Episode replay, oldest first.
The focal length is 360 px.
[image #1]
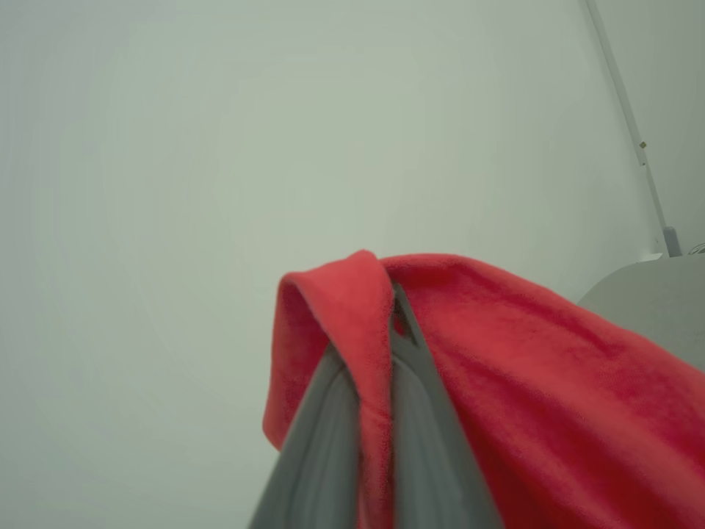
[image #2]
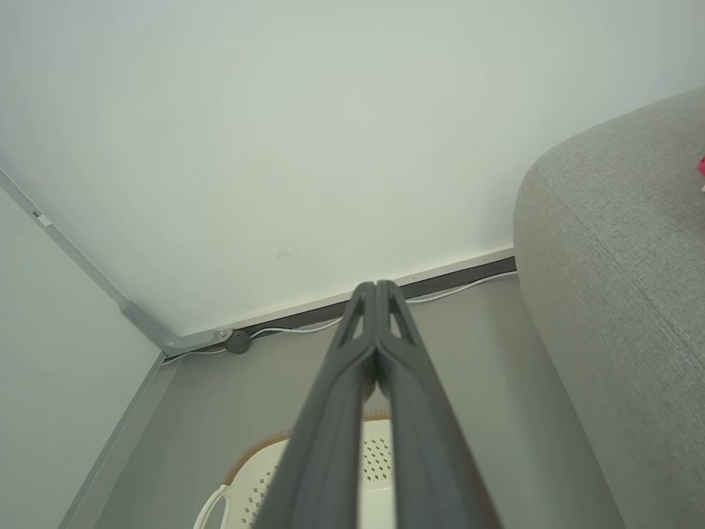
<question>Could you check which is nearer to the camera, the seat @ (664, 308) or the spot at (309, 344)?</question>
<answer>seat @ (664, 308)</answer>
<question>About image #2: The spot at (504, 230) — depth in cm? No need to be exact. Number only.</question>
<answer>64</answer>
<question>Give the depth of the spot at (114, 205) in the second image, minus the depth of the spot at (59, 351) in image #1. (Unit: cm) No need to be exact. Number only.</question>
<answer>26</answer>
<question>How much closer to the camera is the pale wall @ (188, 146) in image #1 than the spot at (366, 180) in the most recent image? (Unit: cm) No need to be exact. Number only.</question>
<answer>18</answer>
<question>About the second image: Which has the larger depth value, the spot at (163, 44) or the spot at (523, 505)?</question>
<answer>spot at (163, 44)</answer>
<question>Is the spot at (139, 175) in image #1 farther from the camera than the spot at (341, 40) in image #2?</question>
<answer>No.</answer>
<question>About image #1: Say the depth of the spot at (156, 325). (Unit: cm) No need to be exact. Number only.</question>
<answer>44</answer>
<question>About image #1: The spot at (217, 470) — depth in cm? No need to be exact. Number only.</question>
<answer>48</answer>
